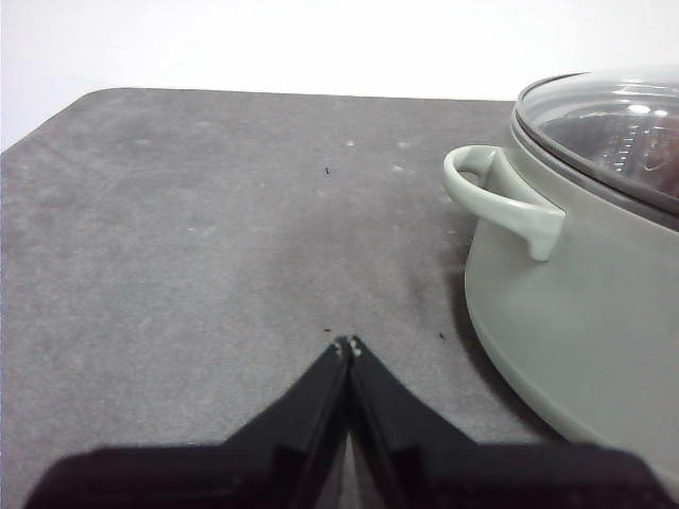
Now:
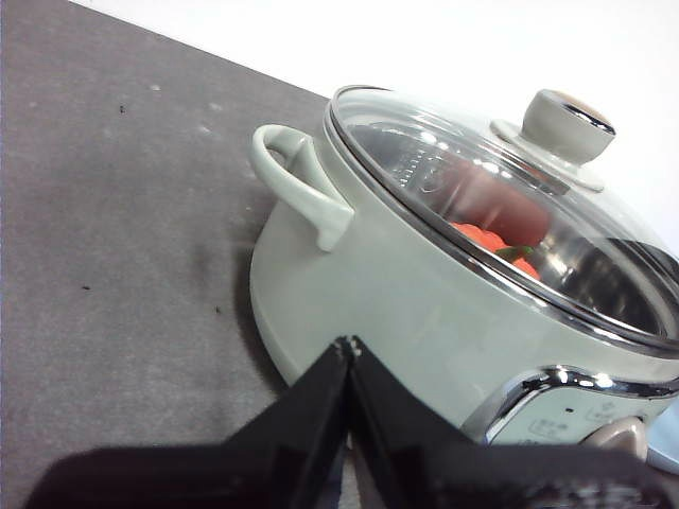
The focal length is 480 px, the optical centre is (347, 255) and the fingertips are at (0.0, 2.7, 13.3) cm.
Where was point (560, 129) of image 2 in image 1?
out of view
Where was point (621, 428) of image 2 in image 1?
out of view
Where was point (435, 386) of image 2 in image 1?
out of view
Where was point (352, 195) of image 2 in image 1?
[559, 197]
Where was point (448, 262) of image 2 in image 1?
out of view
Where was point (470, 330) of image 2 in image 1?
out of view
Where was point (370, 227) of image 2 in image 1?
[588, 226]
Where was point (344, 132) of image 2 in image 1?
[535, 132]
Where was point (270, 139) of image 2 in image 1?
[459, 162]
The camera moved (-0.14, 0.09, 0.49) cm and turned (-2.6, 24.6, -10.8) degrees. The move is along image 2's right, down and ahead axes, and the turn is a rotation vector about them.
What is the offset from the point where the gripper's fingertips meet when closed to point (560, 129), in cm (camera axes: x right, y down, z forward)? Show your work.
Match in image 1: out of view, so can't triangulate
Depth ≈ 24.2 cm
Right of the camera = (x − centre x) × depth ÷ focal length = (560 − 347) × 24.2 ÷ 480 = 10.7 cm
Down from the camera = (y − centre y) × depth ÷ focal length = (129 − 255) × 24.2 ÷ 480 = -6.4 cm
Offset = (right, down, depth) − fingertips = (10.7, -6.4, 24.2) − (0.0, 2.7, 13.3) = (10.7, -9.1, 10.9) cm
Is that point where the fingertips would close? no
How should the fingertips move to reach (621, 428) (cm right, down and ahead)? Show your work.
Match in image 1: out of view, so can't triangulate
Depth ≈ 20.6 cm
Right of the camera ≈ 11.6 cm
Down from the camera ≈ 7.4 cm
Offset = (right, down, depth) − fingertips = (11.6, 7.4, 20.6) − (0.0, 2.7, 13.3) = (11.6, 4.7, 7.3) cm
Is that point where the fingertips would close? no
